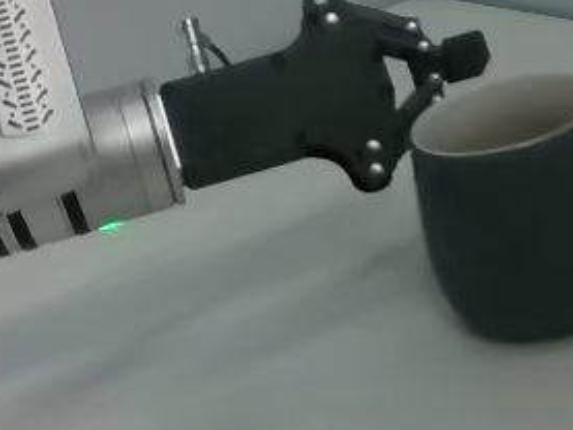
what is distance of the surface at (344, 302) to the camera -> 23.1 in
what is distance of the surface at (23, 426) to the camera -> 22.8 in
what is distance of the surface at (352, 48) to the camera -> 20.4 in
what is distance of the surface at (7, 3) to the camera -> 19.0 in
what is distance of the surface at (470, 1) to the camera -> 37.1 in
